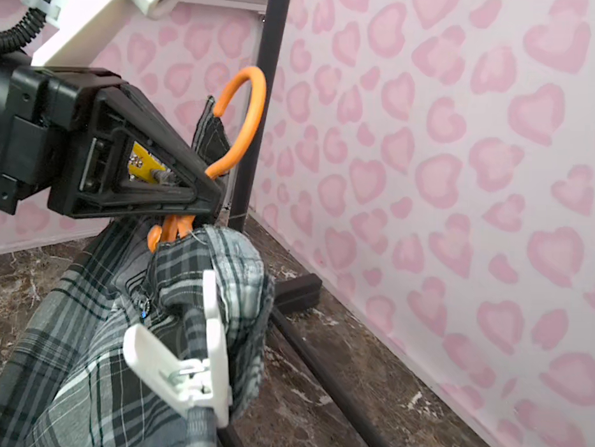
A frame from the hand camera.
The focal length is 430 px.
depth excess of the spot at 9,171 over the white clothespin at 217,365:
2.3 cm
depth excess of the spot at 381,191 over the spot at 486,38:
14.0 cm
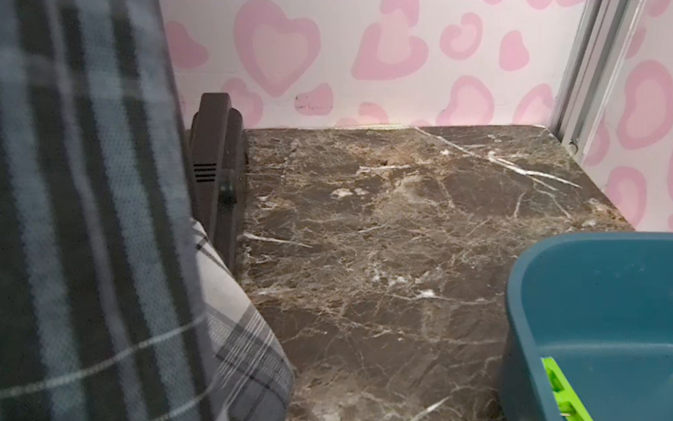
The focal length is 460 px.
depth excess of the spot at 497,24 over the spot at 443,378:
20.7 cm
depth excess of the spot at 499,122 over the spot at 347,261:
19.1 cm
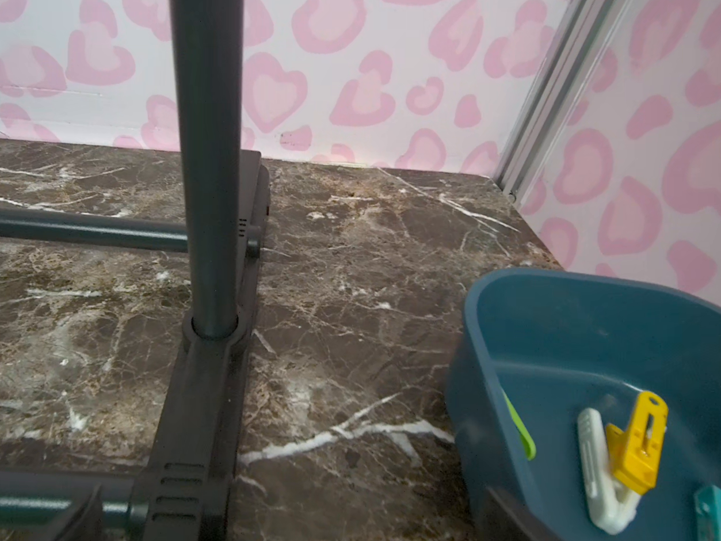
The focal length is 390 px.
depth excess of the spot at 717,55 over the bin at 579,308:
8.8 cm
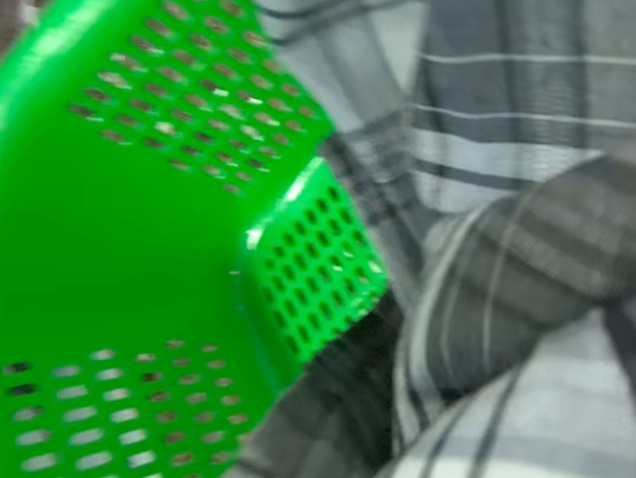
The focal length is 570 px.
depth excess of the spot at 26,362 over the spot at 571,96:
11.7 cm
